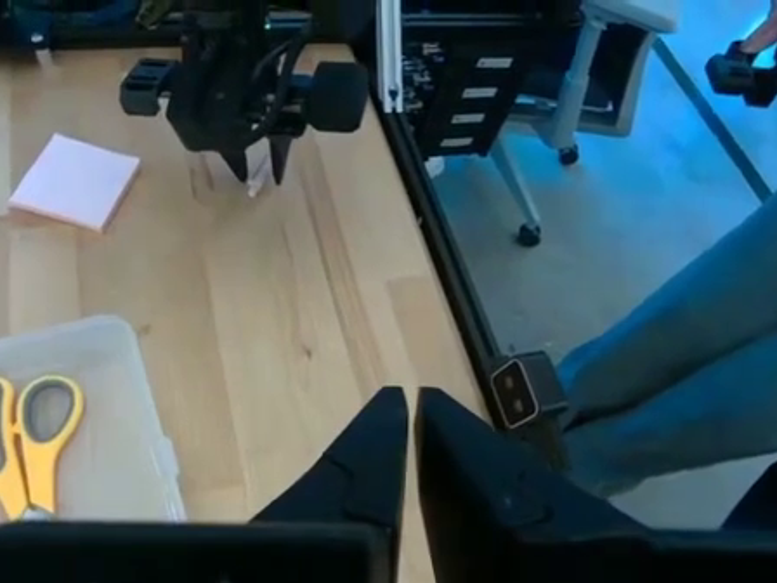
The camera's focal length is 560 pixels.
Along the approach vector, what's the offset from the TCP to the black rail seen at 450,261?
A. 23 centimetres
B. 38 centimetres
B

Which way, and how far, should the hand shift sideways to be centered on the black rail seen at 450,261?
A. right 7 centimetres
B. left 7 centimetres
A

